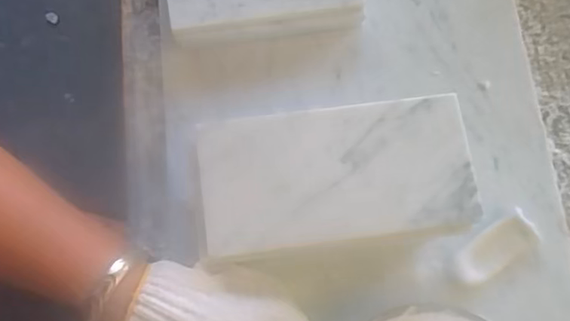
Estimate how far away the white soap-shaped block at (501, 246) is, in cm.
40.5
